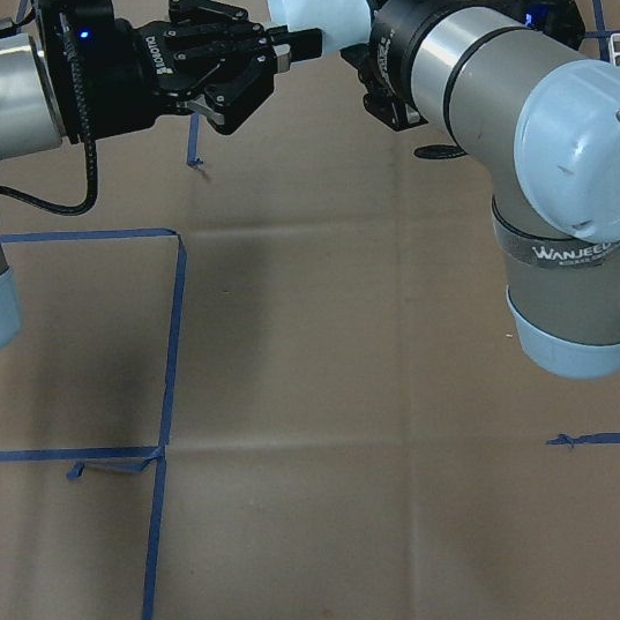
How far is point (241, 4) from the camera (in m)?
1.028
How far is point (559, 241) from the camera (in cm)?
40.9
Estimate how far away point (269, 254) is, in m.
0.874
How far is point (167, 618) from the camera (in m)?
0.733
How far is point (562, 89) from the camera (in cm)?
36.8
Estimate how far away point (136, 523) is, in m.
0.771
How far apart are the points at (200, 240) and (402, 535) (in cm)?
37.9
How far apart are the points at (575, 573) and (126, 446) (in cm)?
44.6
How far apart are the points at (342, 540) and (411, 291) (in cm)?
25.6
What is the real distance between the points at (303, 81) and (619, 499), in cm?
57.9
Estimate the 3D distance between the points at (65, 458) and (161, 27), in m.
0.467
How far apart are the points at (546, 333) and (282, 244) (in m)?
0.474
